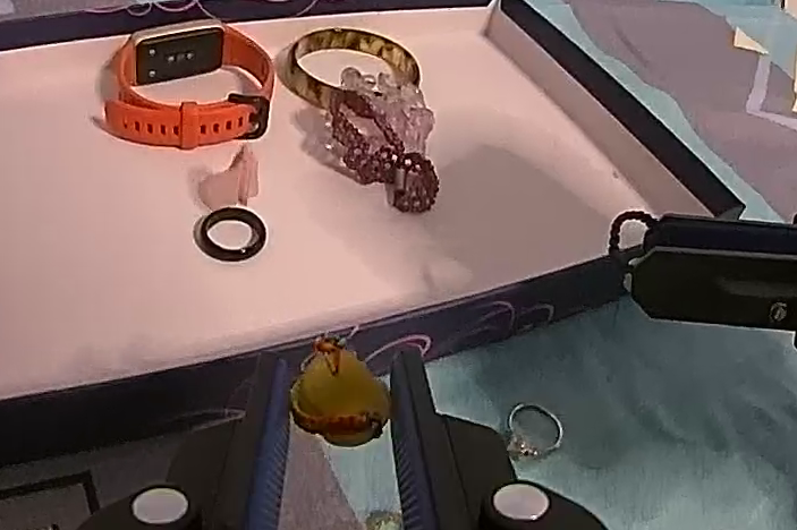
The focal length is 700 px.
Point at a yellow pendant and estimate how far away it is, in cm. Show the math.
Position in the image: (337, 390)
Opposite edges: (320, 438), (363, 361)
Apparent size = sqrt((363 - 320)^2 + (438 - 361)^2) = 88 px
Actual size: about 1.6 cm
Depth = focal length * actual size / apparent size = 700 * 1.6 / 88 = 12.7 cm
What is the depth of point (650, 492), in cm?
18.1
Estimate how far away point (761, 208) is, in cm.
29.7
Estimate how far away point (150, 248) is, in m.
0.226
